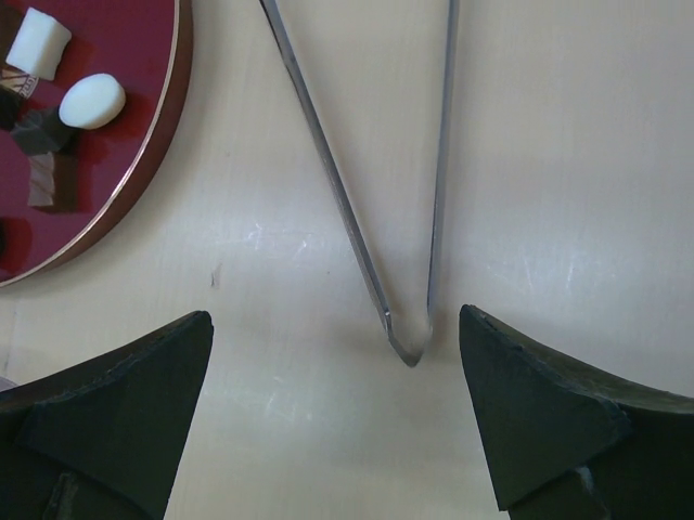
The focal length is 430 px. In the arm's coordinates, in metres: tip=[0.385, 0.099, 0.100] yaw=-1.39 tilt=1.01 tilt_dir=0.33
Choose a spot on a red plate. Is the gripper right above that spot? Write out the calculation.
Red plate: pixel (136, 40)
Spot straight below the gripper: (372, 317)
Gap right in the picture ≈ -0.139 m
Gap up in the picture ≈ 0.169 m
Picture right, in the arm's axes = (cos(yaw), sin(yaw)) = (cos(-1.39), sin(-1.39)) = (0.180, -0.984)
Picture up, in the arm's axes = (-sin(yaw), cos(yaw)) = (0.984, 0.180)
Move = gap right * picture right + gap up * picture up = -0.139 * (0.180, -0.984) + 0.169 * (0.984, 0.180) = (0.141, 0.167) m
New position = tip + move = (0.385, 0.099) + (0.141, 0.167) = (0.526, 0.266) m
Distance to move = sqrt(0.141^2 + 0.167^2) = 0.219 m
Lined up (within 0.02 m)? 0.219 >= 0.02, so no
